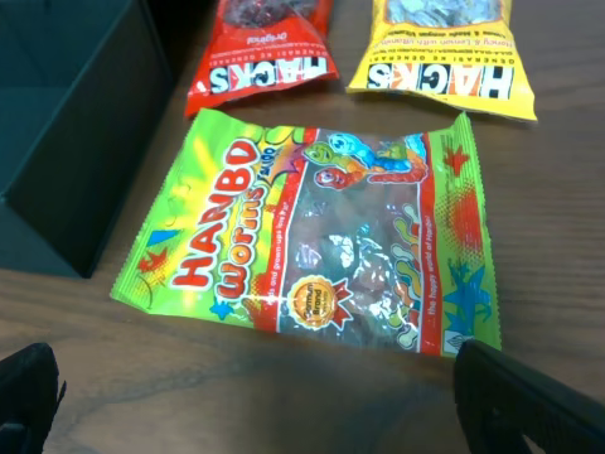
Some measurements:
1. what's the in-plane offset to the red packet at pixel (266,56) from the tool tip's line
I need it in cm. Answer in JSON. Use signs: + is right and up.
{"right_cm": 1.1, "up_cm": 5.9}
2. How much farther forward along the gripper's pointing direction is the red packet at pixel (266,56) than the fingertips? I need it in cm. Answer in JSON.
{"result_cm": 25.2}
